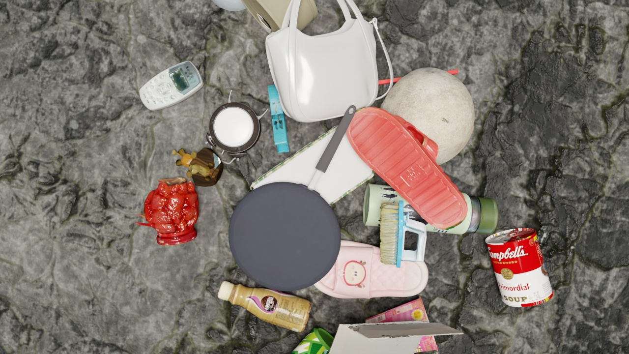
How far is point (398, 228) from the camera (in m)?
0.719
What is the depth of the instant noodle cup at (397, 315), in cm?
81.0
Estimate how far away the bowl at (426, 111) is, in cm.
77.9
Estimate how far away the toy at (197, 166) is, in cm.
80.5
